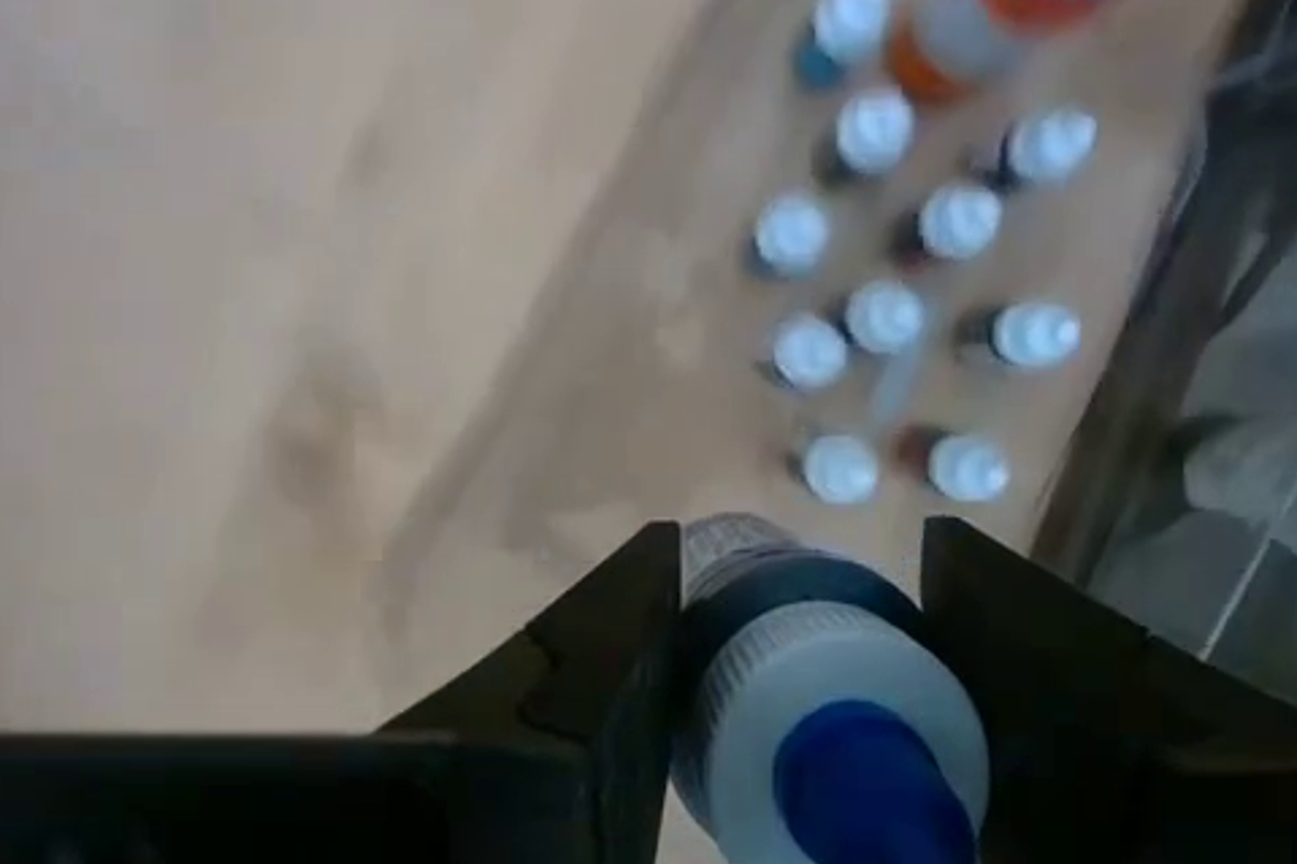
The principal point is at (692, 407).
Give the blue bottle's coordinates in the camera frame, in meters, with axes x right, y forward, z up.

(0.010, 0.072, -0.027)

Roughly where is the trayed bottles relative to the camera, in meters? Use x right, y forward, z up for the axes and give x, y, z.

(0.056, 0.260, 0.026)

